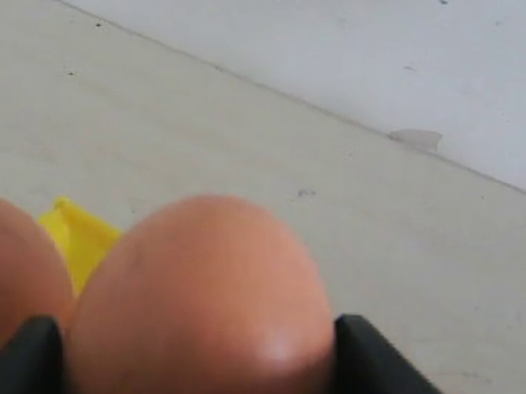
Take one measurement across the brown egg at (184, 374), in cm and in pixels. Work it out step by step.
Physical size ~ 3.7 cm
Endpoints: (67, 371), (330, 379)
Size in pixels = sqrt((330 - 67)**2 + (379 - 371)**2) = 263 px
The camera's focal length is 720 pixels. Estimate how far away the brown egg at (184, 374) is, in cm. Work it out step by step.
Depth = focal length * physical size / size in pixels = 720 * 3.7 / 263 = 10.1 cm
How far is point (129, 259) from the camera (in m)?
0.10
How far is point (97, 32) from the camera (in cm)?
35.3
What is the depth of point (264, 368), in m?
0.09
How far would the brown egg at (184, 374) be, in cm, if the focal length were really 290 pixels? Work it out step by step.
Depth = focal length * physical size / size in pixels = 290 * 3.7 / 263 = 4.1 cm
